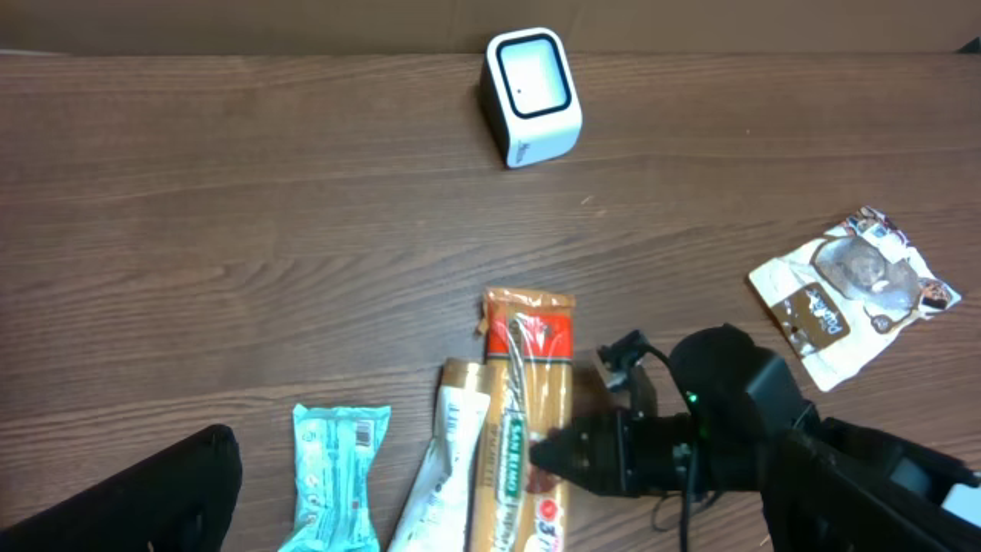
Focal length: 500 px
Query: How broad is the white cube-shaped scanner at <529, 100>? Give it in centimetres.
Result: I'd estimate 10.1 centimetres.
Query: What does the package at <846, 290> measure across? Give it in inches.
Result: Approximately 5.7 inches.
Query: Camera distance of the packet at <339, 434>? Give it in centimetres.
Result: Maybe 43.9 centimetres.
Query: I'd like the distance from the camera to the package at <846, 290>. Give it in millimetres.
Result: The package at <846, 290> sits about 583 millimetres away.
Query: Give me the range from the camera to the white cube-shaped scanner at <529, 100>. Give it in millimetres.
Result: That's 530 millimetres.
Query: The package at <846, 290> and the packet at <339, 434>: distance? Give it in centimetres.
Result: About 58.6 centimetres, straight-line.
